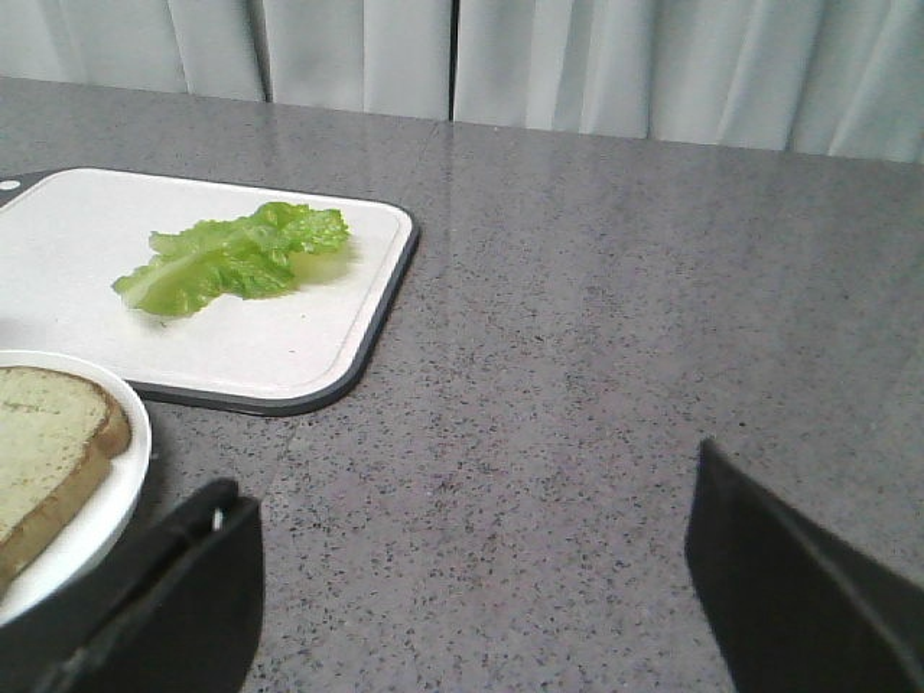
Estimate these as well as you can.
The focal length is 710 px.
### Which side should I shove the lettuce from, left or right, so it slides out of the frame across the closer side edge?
right

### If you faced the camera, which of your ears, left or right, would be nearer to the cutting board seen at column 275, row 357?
right

